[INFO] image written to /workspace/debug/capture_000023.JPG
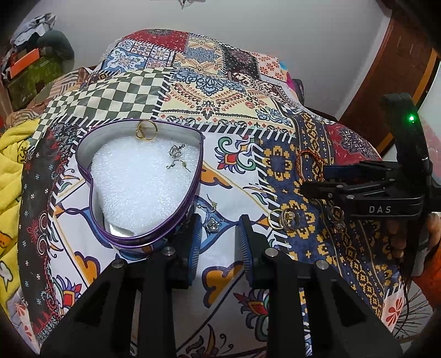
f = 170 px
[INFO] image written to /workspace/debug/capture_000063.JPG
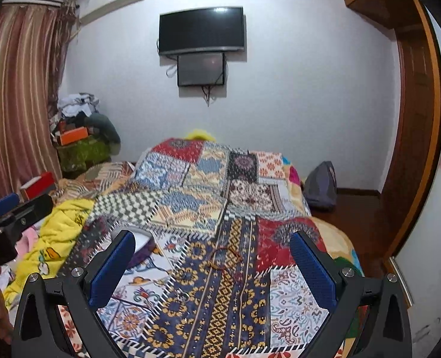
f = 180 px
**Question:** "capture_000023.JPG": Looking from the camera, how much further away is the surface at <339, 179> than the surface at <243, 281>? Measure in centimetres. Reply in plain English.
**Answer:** The difference in camera distance, the surface at <339, 179> minus the surface at <243, 281>, is 8.3 cm.

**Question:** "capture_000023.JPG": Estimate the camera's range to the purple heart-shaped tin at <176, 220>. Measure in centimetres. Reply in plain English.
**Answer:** Measured from the camera, the purple heart-shaped tin at <176, 220> is 8.8 cm away.

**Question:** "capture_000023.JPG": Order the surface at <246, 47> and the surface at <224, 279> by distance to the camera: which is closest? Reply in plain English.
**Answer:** Weighing the surface at <246, 47> against the surface at <224, 279> for camera distance, the nearer is the surface at <224, 279>.

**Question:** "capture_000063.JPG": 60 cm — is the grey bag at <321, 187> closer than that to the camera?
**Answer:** nope

